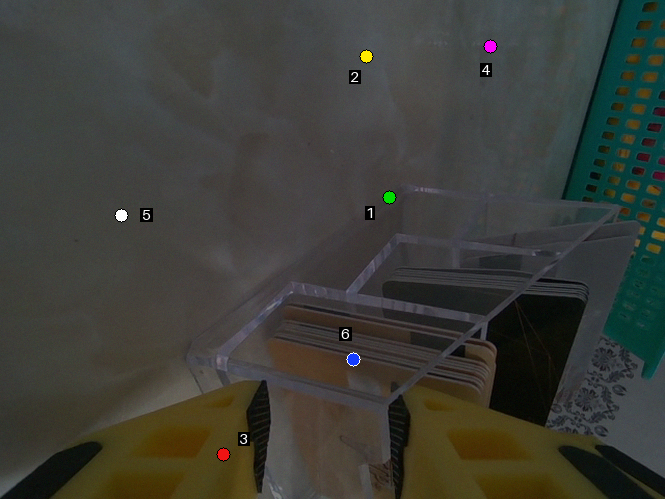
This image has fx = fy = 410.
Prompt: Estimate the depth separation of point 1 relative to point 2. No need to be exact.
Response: about 32 millimetres

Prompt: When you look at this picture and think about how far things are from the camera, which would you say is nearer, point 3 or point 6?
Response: point 3

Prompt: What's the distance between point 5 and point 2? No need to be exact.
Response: about 78 millimetres

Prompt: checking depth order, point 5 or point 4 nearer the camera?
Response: point 5

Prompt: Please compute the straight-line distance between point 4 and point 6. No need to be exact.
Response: about 144 millimetres

